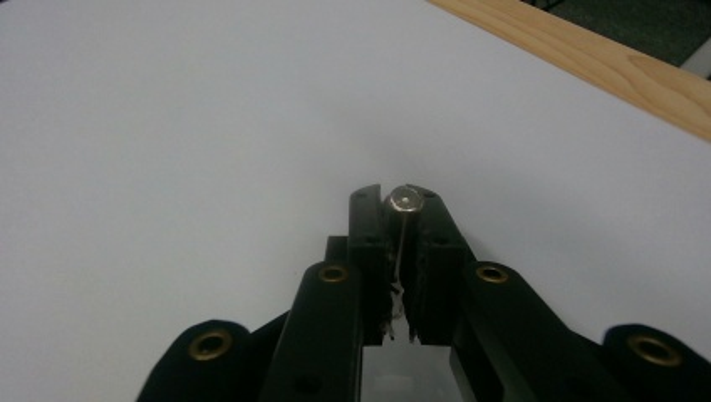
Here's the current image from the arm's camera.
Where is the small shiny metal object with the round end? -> Between the gripper's jaws
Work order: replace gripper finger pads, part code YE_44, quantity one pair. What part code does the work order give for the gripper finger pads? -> The part code given is YE_44.
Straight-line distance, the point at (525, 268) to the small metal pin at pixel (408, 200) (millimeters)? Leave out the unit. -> 63
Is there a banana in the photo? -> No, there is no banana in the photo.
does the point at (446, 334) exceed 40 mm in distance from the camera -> yes
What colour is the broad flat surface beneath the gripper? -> White
